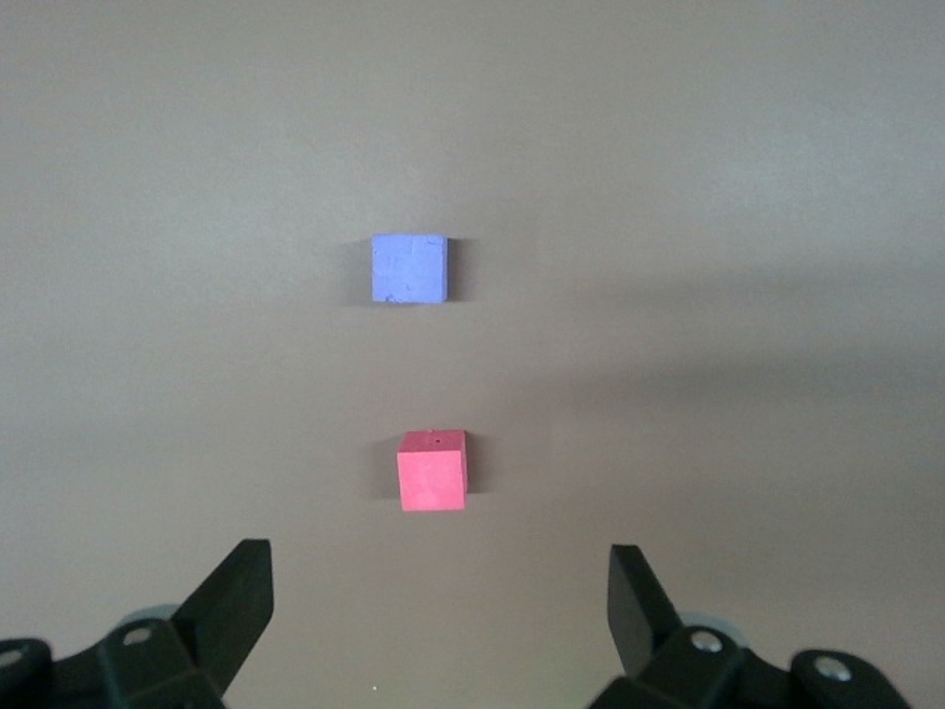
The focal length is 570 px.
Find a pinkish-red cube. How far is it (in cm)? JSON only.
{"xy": [433, 471], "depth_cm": 53.4}
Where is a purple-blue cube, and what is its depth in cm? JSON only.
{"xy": [406, 269], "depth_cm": 49.7}
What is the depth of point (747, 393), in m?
0.571
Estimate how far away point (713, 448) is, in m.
0.583
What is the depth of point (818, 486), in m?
0.587
